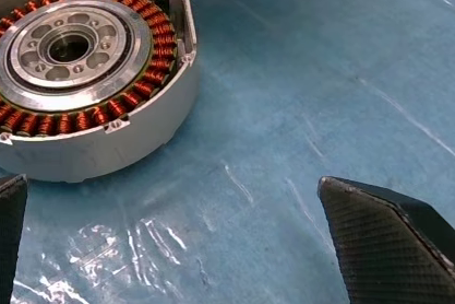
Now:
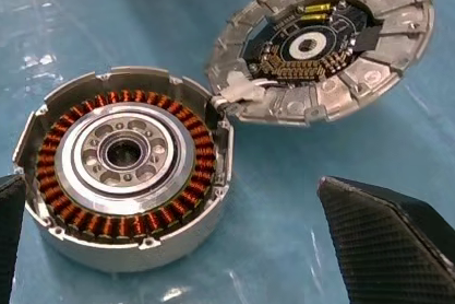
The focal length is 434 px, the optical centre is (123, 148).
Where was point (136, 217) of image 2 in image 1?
[96, 107]
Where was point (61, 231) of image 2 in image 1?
[8, 136]
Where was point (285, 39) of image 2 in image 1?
out of view
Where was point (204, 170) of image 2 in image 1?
[164, 46]
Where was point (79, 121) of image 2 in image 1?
[10, 30]
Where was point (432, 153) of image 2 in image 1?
[400, 4]
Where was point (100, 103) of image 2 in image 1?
[32, 8]
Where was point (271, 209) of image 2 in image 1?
[246, 87]
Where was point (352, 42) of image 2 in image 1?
out of view
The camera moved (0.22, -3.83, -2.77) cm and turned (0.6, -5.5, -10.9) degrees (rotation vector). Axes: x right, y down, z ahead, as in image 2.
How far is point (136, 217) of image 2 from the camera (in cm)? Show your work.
In image 1: (96, 107)
Lens distortion: small
Without the rotation = (96, 107) rotated by (-0.6, 5.5, 10.9) degrees = (145, 111)
Shift in y = 111 - 217 = -106 px
Pixels from centre = 111 - 148 = -37 px
Depth = (focal length * move down - pixels from centre * move ahead) / shift = (434 * (-3.83) - (-37) * (-2.77)) / (-106) = (-1662.22 - 102.49) / (-106) = -1764.71 / (-106) = 16.6 cm
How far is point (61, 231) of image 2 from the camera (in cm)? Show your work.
In image 1: (8, 136)
Lens distortion: small
Without the rotation = (8, 136) rotated by (-0.6, 5.5, 10.9) degrees = (55, 124)
Shift in y = 124 - 231 = -107 px
Pixels from centre = 124 - 148 = -24 px
Depth = (focal length * move down - pixels from centre * move ahead) / shift = (434 * (-3.83) - (-24) * (-2.77)) / (-107) = (-1662.22 - 66.48) / (-107) = -1728.7 / (-107) = 16.2 cm
